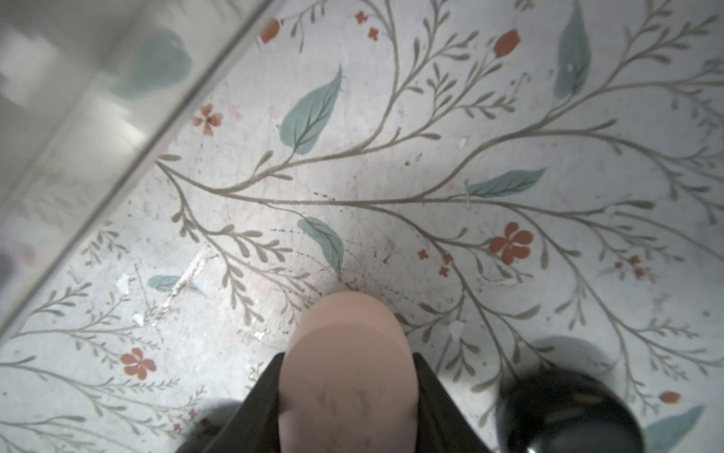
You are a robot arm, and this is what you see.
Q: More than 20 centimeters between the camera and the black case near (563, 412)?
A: No
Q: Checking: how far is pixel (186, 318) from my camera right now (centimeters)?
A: 10.7 centimeters
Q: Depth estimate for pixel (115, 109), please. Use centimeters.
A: 9.6 centimeters
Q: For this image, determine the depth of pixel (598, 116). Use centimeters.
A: 9.4 centimeters
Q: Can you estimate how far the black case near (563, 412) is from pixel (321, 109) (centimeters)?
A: 13.5 centimeters
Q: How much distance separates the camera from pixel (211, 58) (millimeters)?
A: 93 millimeters
